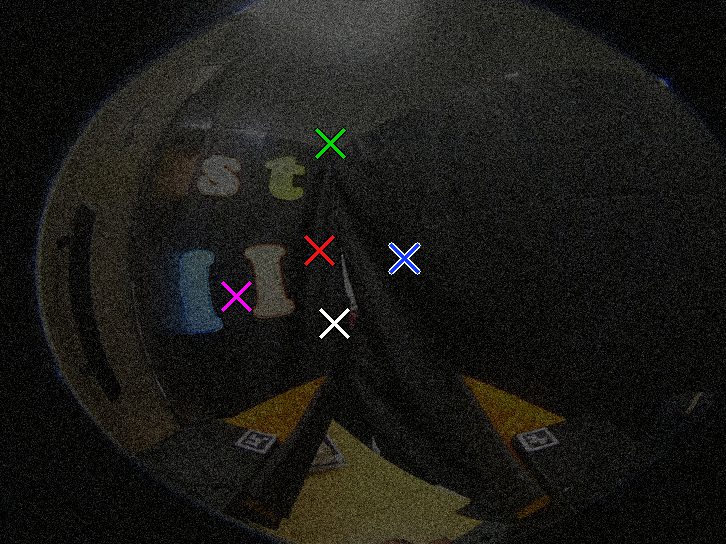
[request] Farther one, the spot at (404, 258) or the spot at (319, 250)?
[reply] The spot at (319, 250)
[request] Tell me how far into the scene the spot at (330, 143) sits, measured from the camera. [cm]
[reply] 126.9 centimetres
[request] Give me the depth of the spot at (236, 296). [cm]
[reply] 78.8 centimetres
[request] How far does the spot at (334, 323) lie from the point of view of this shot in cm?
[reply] 102.0 centimetres
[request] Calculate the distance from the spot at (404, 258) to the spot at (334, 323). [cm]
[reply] 48.3 centimetres
